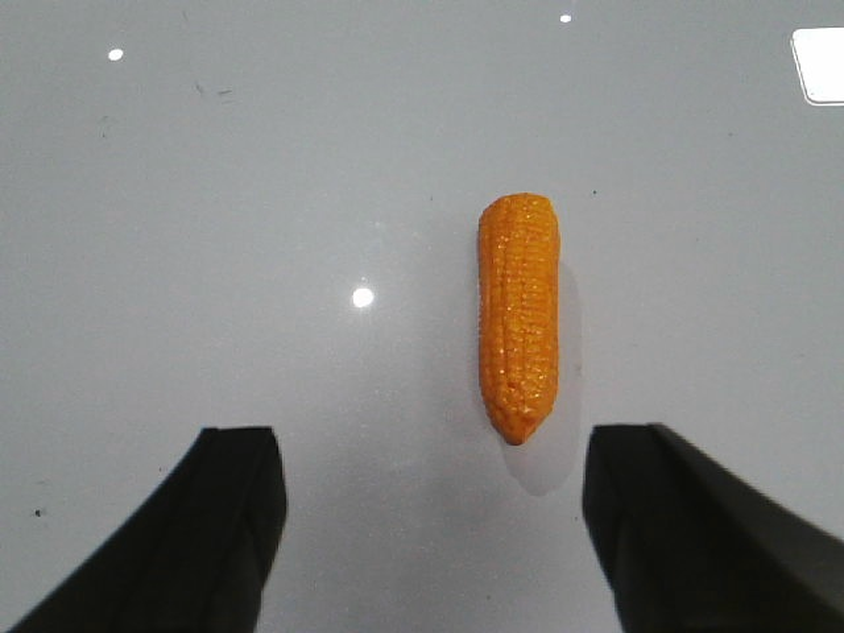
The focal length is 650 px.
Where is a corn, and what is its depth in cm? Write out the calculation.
Location: (520, 234)
Opposite edges: (519, 194), (519, 443)
Span in pixels = 443 − 194 = 249 px
Real span ≈ 13.1 cm
Distance from the camera = focal length × real span / span in pixels = 650 × 13.1 / 249 = 34.2 cm
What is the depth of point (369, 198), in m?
0.415
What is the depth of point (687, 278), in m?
0.358
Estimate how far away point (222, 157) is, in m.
0.448
